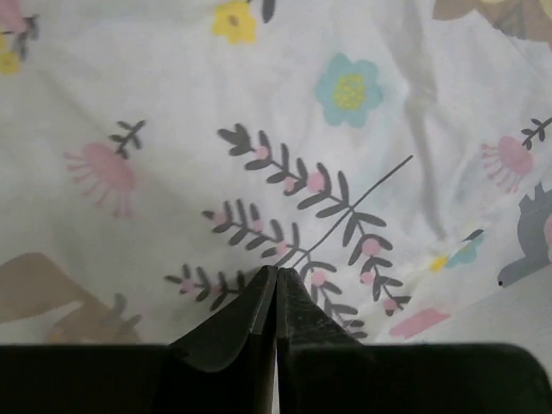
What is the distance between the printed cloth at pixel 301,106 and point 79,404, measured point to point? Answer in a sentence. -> Between the printed cloth at pixel 301,106 and point 79,404, the distance is 13.9 cm.
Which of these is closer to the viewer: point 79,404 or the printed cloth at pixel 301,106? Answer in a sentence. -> Of point 79,404 and the printed cloth at pixel 301,106, nearest the camera position is point 79,404.
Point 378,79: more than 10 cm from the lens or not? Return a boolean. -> True
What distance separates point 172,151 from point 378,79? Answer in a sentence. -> Point 172,151 and point 378,79 sit about 8.3 cm from each other.
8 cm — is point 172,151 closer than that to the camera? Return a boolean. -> False
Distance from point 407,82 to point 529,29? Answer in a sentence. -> From point 529,29 to point 407,82 it is 5.7 cm.
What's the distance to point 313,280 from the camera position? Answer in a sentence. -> The distance between the lens and point 313,280 is 16.7 cm.
